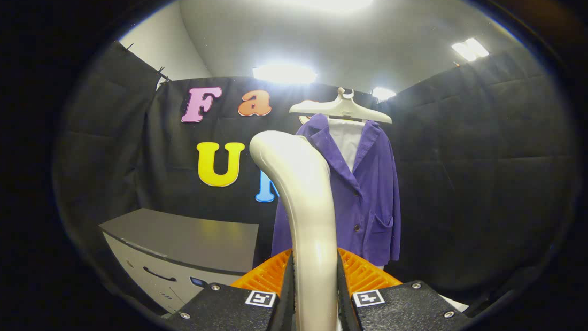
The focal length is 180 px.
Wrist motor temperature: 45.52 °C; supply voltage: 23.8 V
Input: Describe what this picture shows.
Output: A gripper holds a smooth, curved cream-coloured object in front of a purple jacket on a white hanger, with colourful letters on a black backdrop and a grey cabinet to the left.
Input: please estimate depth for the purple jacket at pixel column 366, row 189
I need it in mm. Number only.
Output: 484
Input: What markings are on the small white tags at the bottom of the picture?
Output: They have black square patterns, like the fiducial markers used for tracking.
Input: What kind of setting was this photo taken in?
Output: It is an indoor space with black fabric hung around it and bright lights on the ceiling.
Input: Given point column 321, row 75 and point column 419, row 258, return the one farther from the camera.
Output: point column 321, row 75
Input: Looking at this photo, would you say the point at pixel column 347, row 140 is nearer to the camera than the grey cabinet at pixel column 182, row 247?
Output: no
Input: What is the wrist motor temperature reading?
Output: The wrist motor temperature is 45.52 °C.
